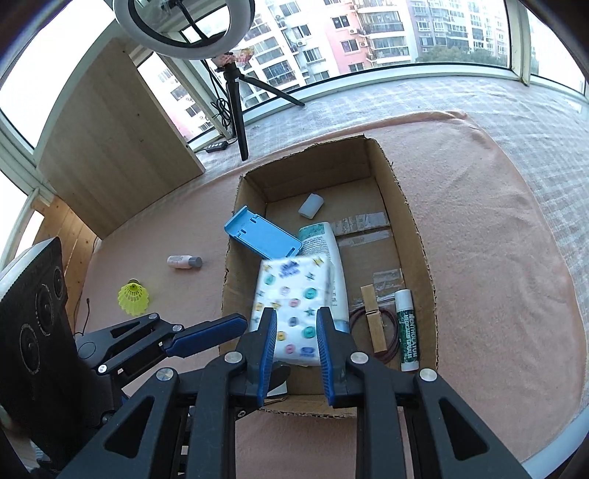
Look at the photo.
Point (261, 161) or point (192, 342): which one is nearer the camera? point (192, 342)
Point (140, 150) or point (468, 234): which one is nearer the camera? point (468, 234)
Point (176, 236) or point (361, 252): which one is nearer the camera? point (361, 252)
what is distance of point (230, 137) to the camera 48.0 centimetres
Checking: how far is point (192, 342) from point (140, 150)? 47.8 centimetres
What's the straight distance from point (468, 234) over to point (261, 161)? 34.1 centimetres
